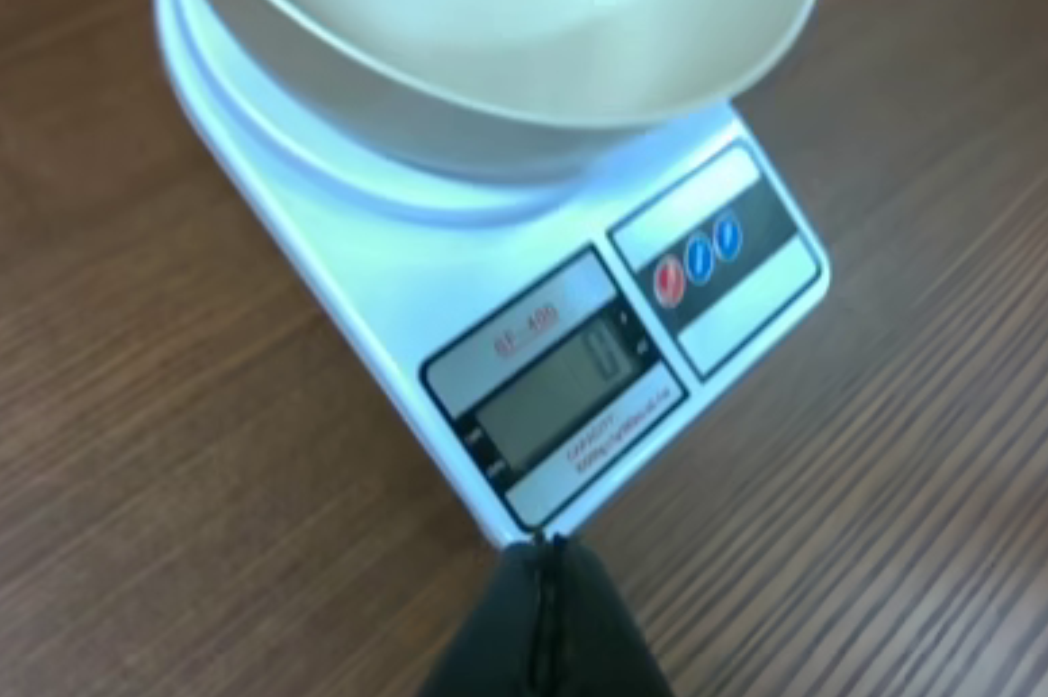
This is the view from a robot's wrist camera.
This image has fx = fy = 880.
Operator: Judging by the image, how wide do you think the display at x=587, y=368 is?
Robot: 1.9 cm
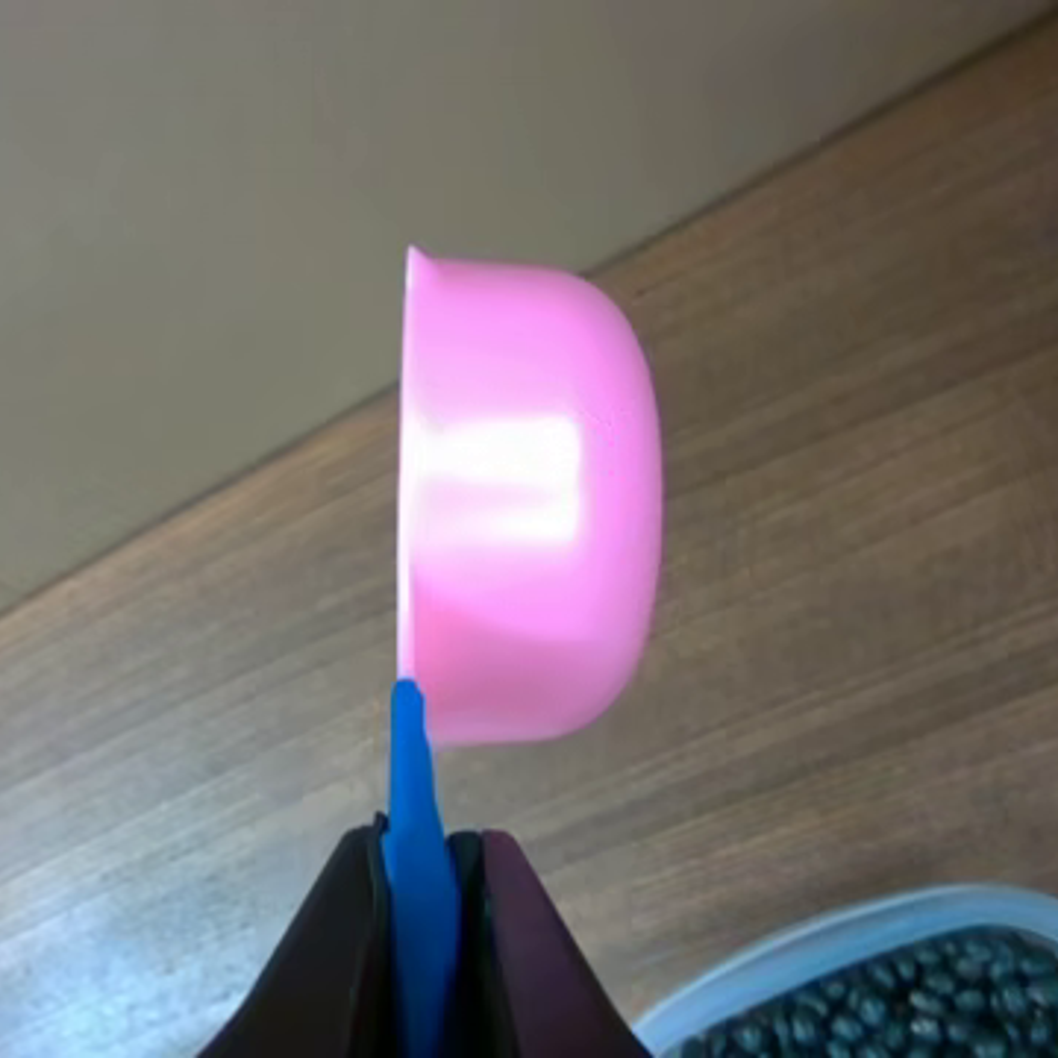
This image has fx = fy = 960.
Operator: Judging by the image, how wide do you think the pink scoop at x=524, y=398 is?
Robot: 3.2 cm
